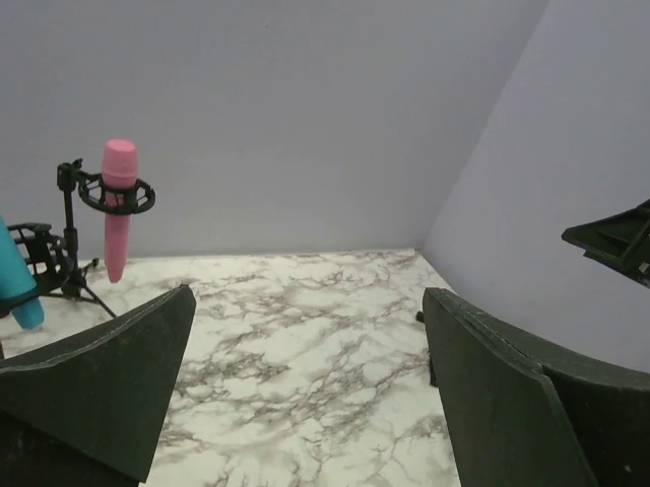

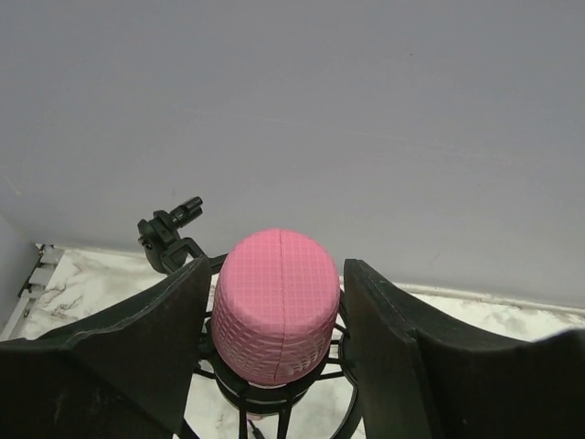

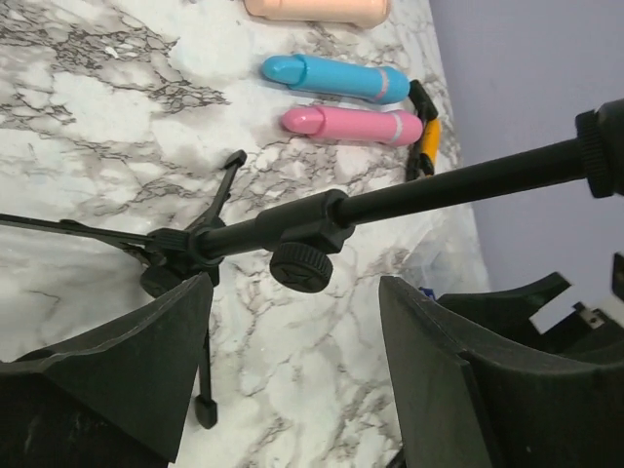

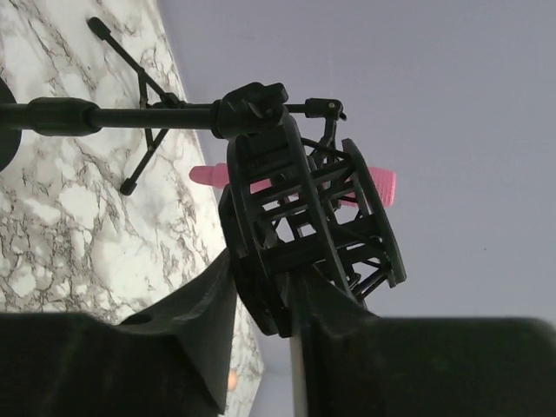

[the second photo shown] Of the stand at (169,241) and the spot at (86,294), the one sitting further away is the spot at (86,294).
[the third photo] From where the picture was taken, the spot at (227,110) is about 311mm away.
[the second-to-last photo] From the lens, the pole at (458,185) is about 116mm away.
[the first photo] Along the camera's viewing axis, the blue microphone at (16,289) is 346mm out.
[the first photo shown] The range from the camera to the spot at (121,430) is 96mm.
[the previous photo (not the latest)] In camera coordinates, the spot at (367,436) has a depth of 385mm.
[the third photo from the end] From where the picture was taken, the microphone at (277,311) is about 98mm away.
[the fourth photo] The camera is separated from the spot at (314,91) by 494mm.
